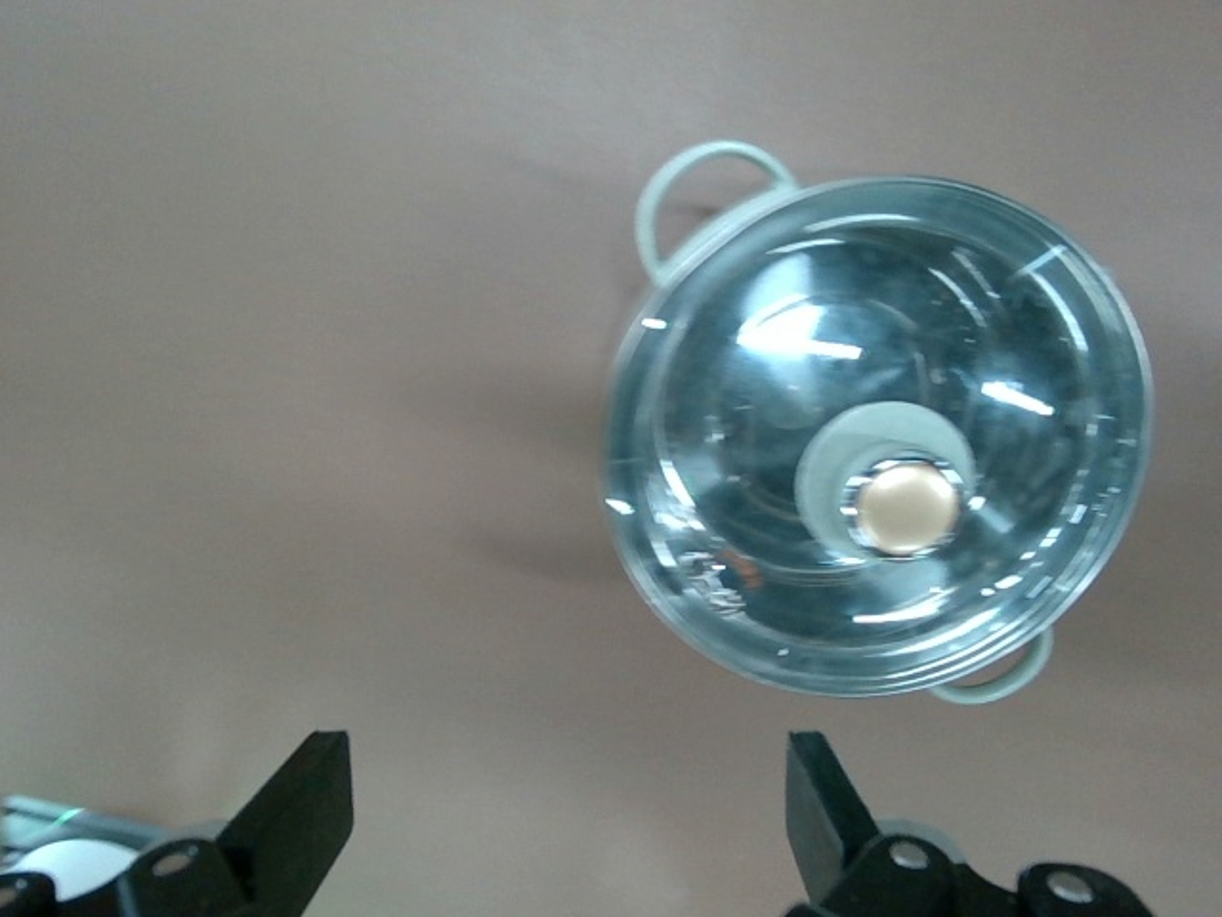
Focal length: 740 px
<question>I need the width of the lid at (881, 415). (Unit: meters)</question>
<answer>Somewhere near 0.244 meters.</answer>
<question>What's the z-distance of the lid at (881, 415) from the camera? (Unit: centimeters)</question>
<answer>Around 29.7 centimeters.</answer>
